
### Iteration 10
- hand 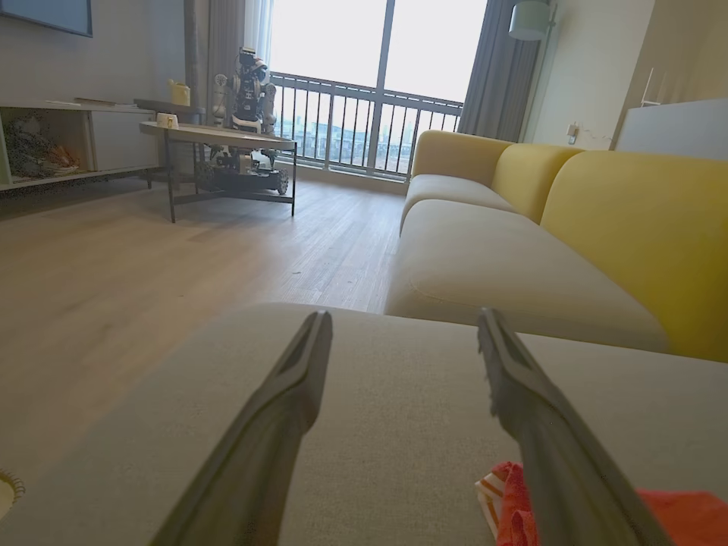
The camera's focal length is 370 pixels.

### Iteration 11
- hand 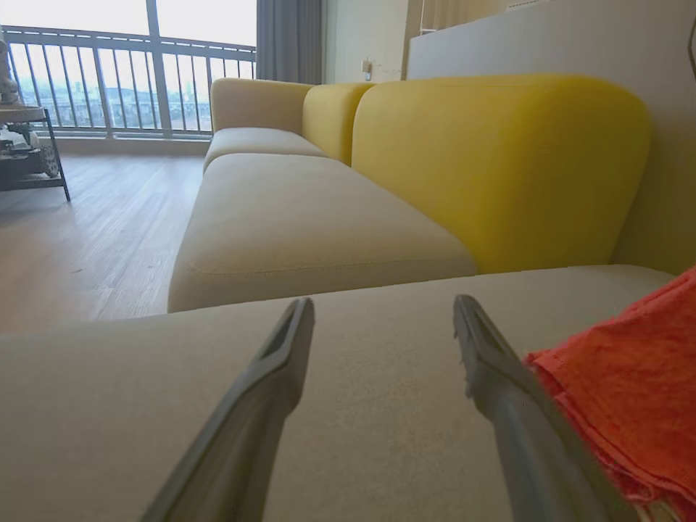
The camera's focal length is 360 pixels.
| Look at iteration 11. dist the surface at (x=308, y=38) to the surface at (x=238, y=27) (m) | 0.64 |
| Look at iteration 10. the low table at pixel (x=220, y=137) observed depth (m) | 2.00 |
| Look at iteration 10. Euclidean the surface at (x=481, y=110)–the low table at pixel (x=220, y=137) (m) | 2.55 |
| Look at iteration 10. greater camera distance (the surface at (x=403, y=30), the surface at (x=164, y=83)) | surface at (x=403, y=30) |
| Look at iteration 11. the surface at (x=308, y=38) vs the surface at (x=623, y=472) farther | surface at (x=308, y=38) |
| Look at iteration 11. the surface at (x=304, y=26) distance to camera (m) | 3.29 |
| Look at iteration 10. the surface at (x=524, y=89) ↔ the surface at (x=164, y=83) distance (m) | 3.07 |
